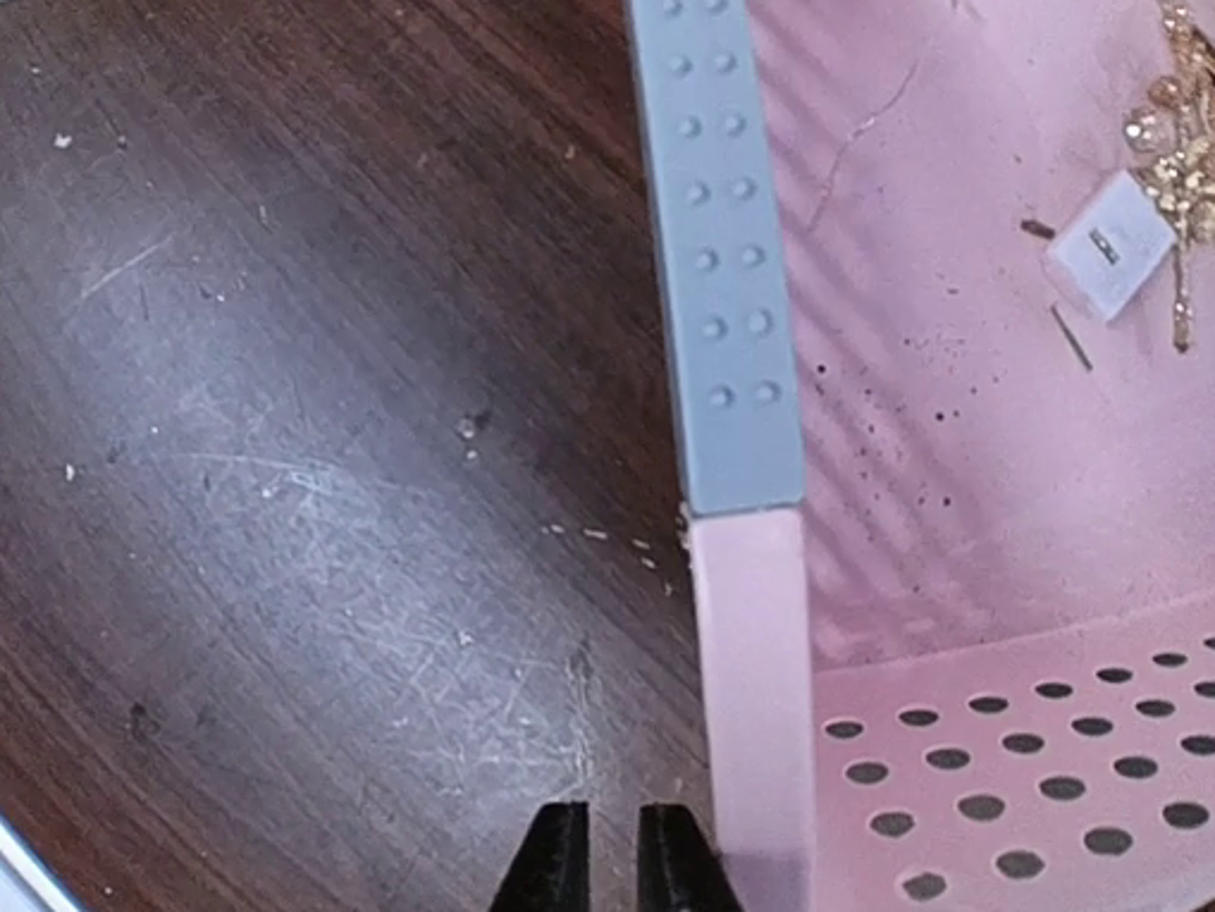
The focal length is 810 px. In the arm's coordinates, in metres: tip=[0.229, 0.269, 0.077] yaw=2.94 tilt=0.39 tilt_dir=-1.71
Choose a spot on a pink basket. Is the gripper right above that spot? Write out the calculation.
Pink basket: at (1030, 664)
Going straight down, the gripper lands at: (618, 666)
Gap right in the image ≈ 0.086 m
Gap up in the image ≈ -0.002 m
Image right, in the arm's axes = (cos(yaw), sin(yaw)) = (cos(2.94), sin(2.94)) = (-0.980, 0.200)
Image up, in the arm's axes = (-sin(yaw), cos(yaw)) = (-0.200, -0.980)
Move = gap right × image right + gap up × image up = 0.086 × (-0.980, 0.200) + (-0.002) × (-0.200, -0.980) = (-0.084, 0.019) m
Target = tip + move = (0.229, 0.269) + (-0.084, 0.019) = (0.145, 0.288) m
Distance to move = √((-0.084)² + 0.019²) = 0.086 m
Lined up (within 0.02 m)? 0.086 ≥ 0.02, so no
